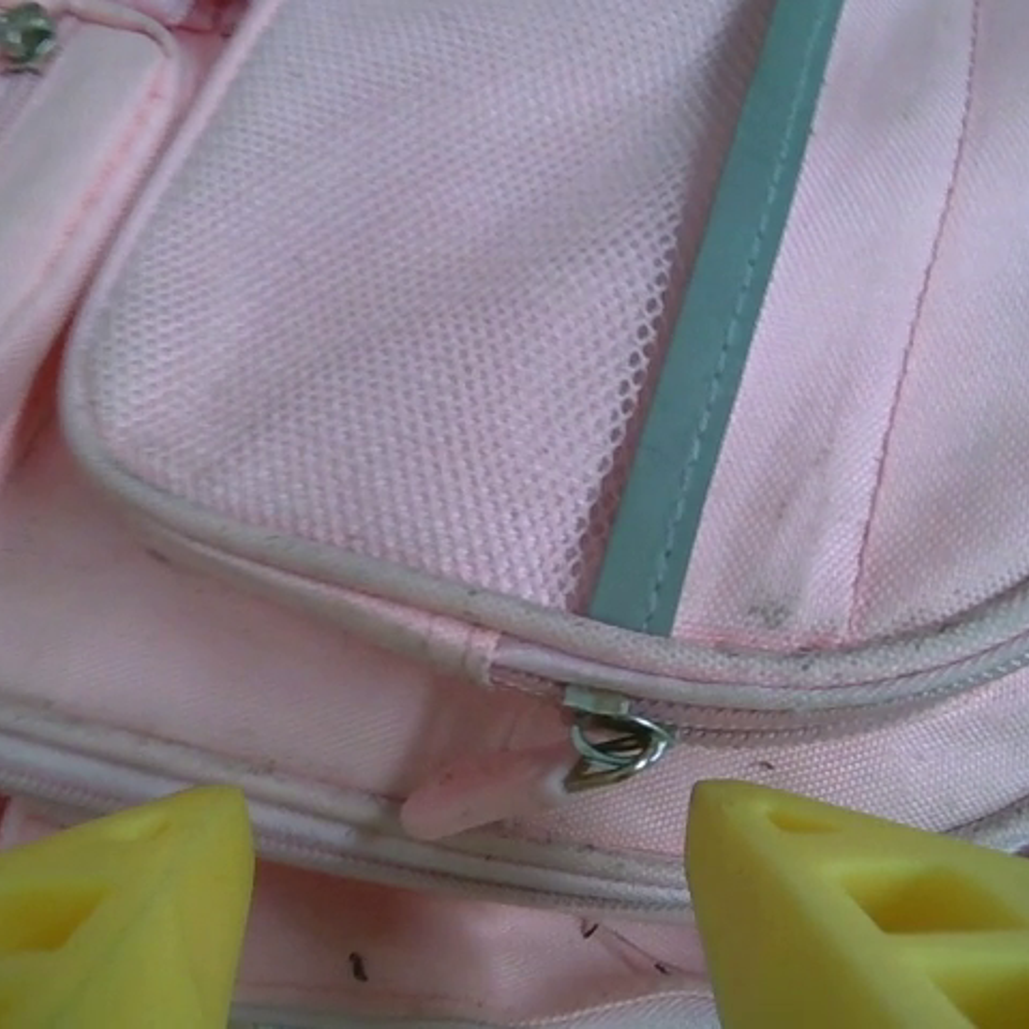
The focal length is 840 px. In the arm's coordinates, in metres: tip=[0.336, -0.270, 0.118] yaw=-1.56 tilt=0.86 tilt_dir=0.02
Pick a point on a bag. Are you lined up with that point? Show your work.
Bag: at (481, 294)
Where the gripper would land if lowered straight down: (474, 826)
Gap right in the image ≈ 0.003 m
Gap up in the image ≈ 0.066 m
Image right, in the arm's axes = (cos(yaw), sin(yaw)) = (cos(-1.56), sin(-1.56)) = (0.011, -1.000)
Image up, in the arm's axes = (-sin(yaw), cos(yaw)) = (1.000, 0.011)
Move = gap right × image right + gap up × image up = 0.003 × (0.011, -1.000) + 0.066 × (1.000, 0.011) = (0.066, -0.002) m
New position = tip + move = (0.336, -0.270) + (0.066, -0.002) = (0.402, -0.272) m
Distance to move = √(0.066² + (-0.002)²) = 0.066 m
Lined up (within 0.02 m)? 0.066 ≥ 0.02, so no
